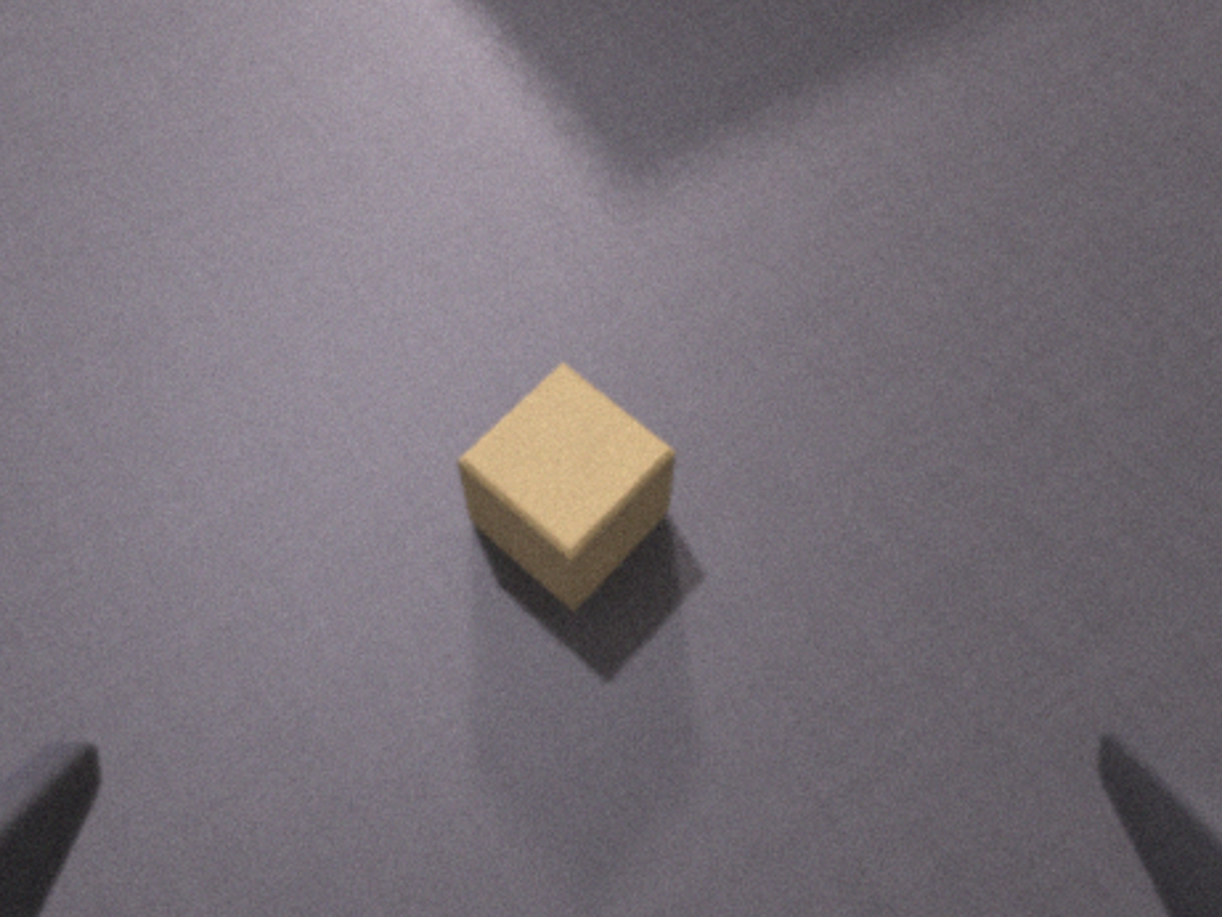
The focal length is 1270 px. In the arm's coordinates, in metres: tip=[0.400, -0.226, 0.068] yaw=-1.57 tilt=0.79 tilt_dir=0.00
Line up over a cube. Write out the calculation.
Cube: at (568, 483)
Going straight down, the gripper lands at: (601, 885)
Error right in the image ≈ -0.005 m
Error up in the image ≈ 0.057 m
Image right, in the arm's axes = (cos(yaw), sin(yaw)) = (cos(-1.57), sin(-1.57)) = (0.001, -1.000)
Image up, in the arm's axes = (-sin(yaw), cos(yaw)) = (1.000, 0.001)
Move = error right × image right + error up × image up = -0.005 × (0.001, -1.000) + 0.057 × (1.000, 0.001) = (0.057, 0.005) m
Goal = tip + move = (0.400, -0.226) + (0.057, 0.005) = (0.457, -0.221) m
Distance to move = √(0.057² + 0.005²) = 0.057 m
Lined up before the move (within 0.02 m)? 0.057 ≥ 0.02, so no
